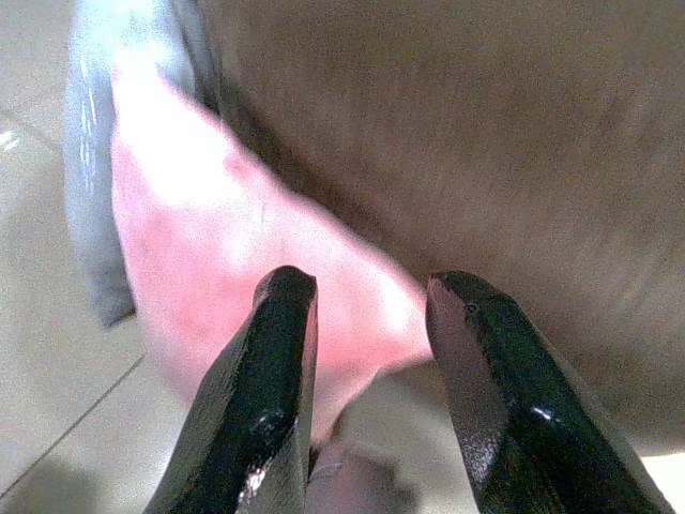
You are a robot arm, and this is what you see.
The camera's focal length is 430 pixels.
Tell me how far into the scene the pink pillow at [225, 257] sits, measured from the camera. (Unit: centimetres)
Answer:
I'd say 24.9 centimetres.
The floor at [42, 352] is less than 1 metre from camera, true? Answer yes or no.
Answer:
yes
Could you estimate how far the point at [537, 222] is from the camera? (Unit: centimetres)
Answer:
22.7 centimetres from the camera.
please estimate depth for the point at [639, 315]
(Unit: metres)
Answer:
The camera is 0.219 metres from the point at [639, 315].
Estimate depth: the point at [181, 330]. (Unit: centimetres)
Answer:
Its depth is about 28.0 centimetres.
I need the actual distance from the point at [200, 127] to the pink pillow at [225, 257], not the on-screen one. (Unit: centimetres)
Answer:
About 9.3 centimetres apart.
